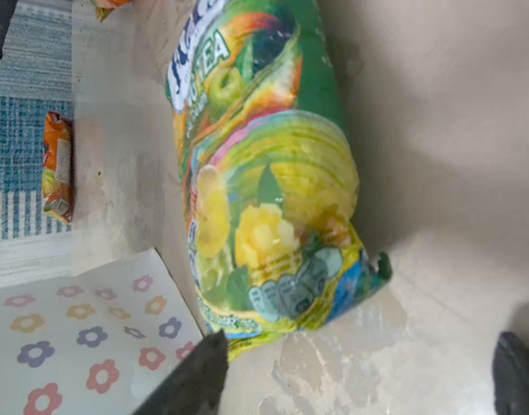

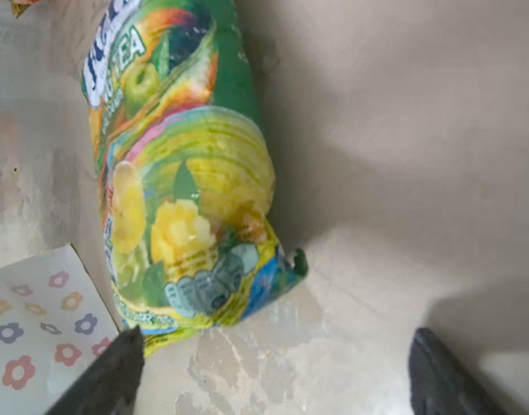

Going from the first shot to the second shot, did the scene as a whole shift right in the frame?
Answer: no
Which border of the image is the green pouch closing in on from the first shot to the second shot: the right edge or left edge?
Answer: left edge
